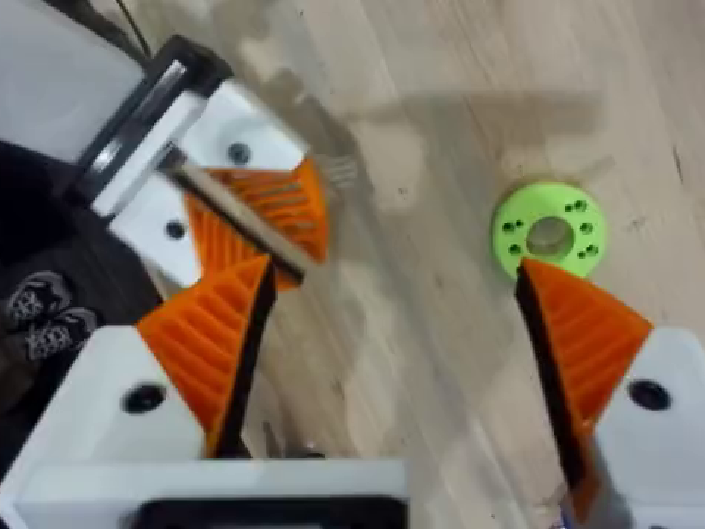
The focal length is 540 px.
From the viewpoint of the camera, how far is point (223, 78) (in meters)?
0.267

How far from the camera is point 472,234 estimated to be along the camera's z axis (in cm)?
44.9

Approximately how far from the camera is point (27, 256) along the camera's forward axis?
58.75 inches

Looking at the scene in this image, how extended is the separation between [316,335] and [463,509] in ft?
0.762

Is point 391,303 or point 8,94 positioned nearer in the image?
point 8,94

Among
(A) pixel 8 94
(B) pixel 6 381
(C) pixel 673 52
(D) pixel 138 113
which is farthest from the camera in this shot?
(B) pixel 6 381

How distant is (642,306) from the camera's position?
45.1cm

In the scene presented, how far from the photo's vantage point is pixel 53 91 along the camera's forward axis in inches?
9.02

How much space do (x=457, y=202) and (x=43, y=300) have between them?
1.407 meters

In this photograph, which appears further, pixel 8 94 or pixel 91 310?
pixel 91 310

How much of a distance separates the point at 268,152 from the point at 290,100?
0.183 m

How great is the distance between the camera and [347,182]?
1.475 feet

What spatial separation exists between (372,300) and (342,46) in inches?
8.38

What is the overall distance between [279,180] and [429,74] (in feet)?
0.660

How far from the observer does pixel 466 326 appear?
47.5 cm

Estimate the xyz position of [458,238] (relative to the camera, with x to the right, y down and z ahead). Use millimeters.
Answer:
(91, -22, 452)

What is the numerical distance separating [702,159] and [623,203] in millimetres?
68

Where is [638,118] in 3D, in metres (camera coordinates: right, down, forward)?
(0.224, -0.115, 0.406)

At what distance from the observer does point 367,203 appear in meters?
0.452

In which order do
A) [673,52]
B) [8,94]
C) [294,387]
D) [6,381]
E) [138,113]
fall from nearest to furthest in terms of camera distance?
[8,94] → [138,113] → [673,52] → [294,387] → [6,381]

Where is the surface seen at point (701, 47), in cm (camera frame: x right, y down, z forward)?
(26.2, -16.3, 38.7)

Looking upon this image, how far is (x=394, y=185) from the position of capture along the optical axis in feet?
1.461

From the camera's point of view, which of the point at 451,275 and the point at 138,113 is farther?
the point at 451,275
